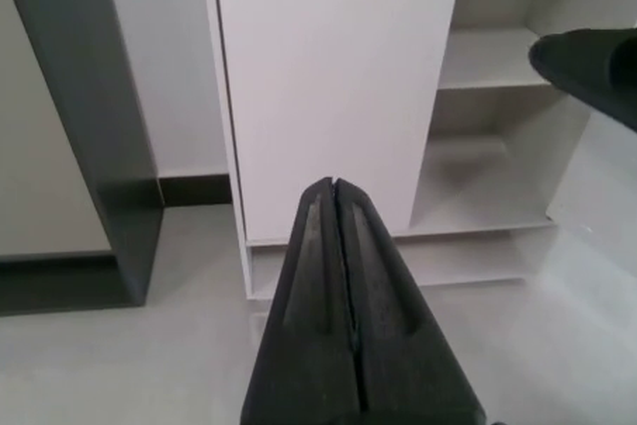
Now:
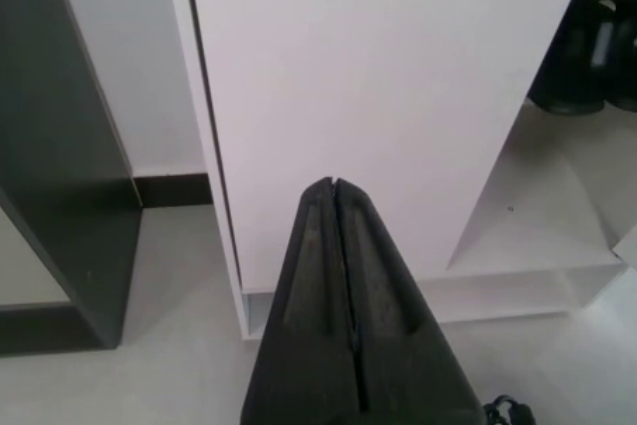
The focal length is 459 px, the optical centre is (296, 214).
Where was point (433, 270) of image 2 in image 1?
[399, 227]
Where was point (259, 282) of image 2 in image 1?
[263, 235]
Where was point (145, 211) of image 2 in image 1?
[166, 210]
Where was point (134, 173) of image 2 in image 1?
[159, 174]
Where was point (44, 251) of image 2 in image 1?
[99, 198]
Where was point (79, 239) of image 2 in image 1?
[120, 204]
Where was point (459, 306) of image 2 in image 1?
[428, 271]
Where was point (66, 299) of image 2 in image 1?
[109, 249]
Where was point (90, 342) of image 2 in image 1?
[124, 300]
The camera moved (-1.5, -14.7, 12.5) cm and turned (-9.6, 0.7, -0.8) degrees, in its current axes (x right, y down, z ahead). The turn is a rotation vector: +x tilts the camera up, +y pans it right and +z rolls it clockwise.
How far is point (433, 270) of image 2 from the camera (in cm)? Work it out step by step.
Match in image 1: (399, 227)
Lens distortion: small
Corrected for the turn = (399, 227) rotated by (9.6, -0.7, 0.8) degrees = (394, 151)
Shift in y = 151 - 270 = -119 px
Pixels from centre = 151 - 214 = -63 px
Depth = (focal length * move down - pixels from centre * move ahead) / shift = (459 * (-14.7) - (-63) * 12.5) / (-119) = (-6747.3 - (-787.5)) / (-119) = -5959.8 / (-119) = 50.1 cm
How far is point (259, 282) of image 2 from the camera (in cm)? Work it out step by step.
Match in image 1: (263, 235)
Lens distortion: small
Corrected for the turn = (263, 235) rotated by (9.6, -0.7, 0.8) degrees = (257, 157)
Shift in y = 157 - 282 = -125 px
Pixels from centre = 157 - 214 = -57 px
Depth = (focal length * move down - pixels from centre * move ahead) / shift = (459 * (-14.7) - (-57) * 12.5) / (-125) = (-6747.3 - (-712.5)) / (-125) = -6034.8 / (-125) = 48.3 cm
